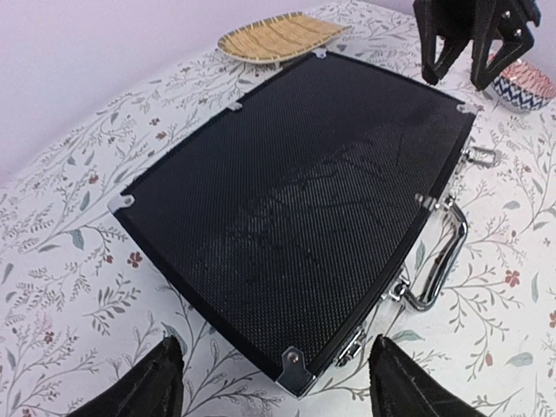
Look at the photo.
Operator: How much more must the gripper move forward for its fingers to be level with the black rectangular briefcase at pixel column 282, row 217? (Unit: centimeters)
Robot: Still 10.8 centimeters.
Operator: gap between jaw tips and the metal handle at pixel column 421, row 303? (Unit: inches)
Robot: It's 6.2 inches.
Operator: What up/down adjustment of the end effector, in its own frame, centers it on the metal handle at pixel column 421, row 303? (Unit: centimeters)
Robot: Move the gripper 6.8 centimeters down.
